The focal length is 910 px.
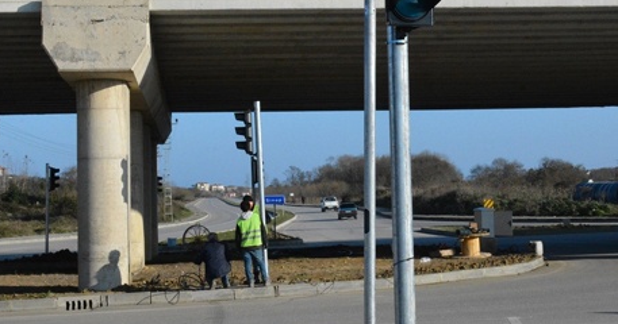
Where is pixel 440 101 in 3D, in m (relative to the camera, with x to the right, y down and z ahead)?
(4.47, -2.05, 31.12)

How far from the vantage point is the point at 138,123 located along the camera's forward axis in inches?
936

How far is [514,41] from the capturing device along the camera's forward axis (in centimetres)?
2162

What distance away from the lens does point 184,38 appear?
20.4m

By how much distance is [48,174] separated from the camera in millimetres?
30303

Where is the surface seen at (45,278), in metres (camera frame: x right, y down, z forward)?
(-6.05, 2.68, 20.98)

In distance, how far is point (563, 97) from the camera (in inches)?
1215

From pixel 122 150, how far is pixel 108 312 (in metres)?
3.86

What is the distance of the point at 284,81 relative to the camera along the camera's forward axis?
26.4m

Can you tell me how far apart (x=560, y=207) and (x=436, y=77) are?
3837 centimetres

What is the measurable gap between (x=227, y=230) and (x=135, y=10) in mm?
44992

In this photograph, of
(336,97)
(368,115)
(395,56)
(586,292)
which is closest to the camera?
(395,56)

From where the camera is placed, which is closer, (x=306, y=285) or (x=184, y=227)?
(x=306, y=285)

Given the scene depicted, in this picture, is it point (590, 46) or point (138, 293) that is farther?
point (590, 46)

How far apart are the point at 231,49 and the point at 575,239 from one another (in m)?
18.3

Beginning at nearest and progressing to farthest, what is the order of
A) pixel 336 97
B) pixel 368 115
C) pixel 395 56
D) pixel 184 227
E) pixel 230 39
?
1. pixel 395 56
2. pixel 368 115
3. pixel 230 39
4. pixel 336 97
5. pixel 184 227

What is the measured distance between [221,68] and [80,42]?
6.87 meters

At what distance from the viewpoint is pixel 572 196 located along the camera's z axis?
2910 inches

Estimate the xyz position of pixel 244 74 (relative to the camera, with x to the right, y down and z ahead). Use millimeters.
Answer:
(-1767, -2375, 24944)

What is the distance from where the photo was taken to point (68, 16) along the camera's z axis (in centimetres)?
1730

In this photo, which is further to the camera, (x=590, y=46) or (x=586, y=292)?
(x=590, y=46)

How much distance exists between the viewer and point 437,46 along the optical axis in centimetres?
2211

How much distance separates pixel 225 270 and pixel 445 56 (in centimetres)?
909
